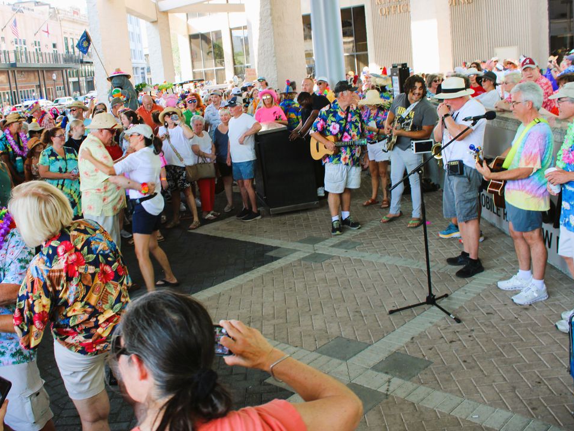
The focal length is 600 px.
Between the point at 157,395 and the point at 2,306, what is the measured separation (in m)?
2.11

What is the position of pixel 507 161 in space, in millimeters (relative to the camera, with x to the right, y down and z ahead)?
(2033, -500, 5692)

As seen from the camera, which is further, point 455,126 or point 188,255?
point 188,255

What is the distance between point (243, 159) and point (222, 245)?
1.72m

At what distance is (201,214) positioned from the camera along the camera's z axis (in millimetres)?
11172

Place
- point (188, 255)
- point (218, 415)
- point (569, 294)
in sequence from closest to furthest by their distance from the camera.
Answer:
point (218, 415), point (569, 294), point (188, 255)

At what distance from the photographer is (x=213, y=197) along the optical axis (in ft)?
34.7

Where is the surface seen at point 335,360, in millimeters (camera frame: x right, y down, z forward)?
(390, 1182, 4938)

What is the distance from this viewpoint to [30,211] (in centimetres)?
320

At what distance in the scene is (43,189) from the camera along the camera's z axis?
3.30 meters

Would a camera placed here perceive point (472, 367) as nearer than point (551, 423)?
No

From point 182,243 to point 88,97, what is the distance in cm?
2731

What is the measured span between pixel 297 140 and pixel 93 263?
7002 mm

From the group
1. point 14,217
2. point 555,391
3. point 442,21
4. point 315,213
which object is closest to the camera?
point 14,217

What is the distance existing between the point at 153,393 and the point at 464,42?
31.2m

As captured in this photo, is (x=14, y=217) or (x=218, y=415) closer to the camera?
(x=218, y=415)

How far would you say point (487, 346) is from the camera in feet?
16.1

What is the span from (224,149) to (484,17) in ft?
75.1

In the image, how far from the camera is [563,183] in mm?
4994

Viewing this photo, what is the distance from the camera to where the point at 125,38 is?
20.9 metres

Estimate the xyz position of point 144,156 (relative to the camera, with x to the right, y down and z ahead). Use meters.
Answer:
(-1.55, -0.64, 6.46)

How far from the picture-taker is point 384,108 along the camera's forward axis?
10267 millimetres

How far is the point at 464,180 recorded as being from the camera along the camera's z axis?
6660 millimetres
